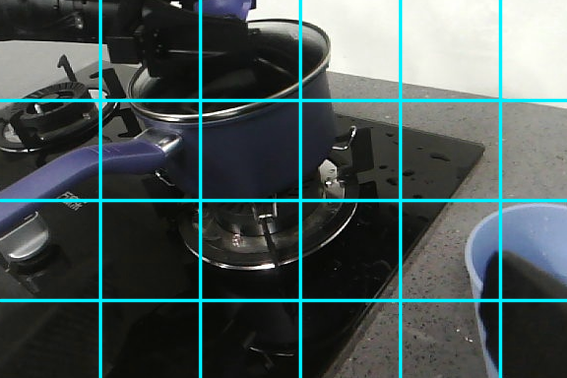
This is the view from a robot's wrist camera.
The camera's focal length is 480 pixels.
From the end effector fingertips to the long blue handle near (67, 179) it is 9 inches.
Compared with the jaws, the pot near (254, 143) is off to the left.
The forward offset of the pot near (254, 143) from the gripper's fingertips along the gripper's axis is 9 inches.
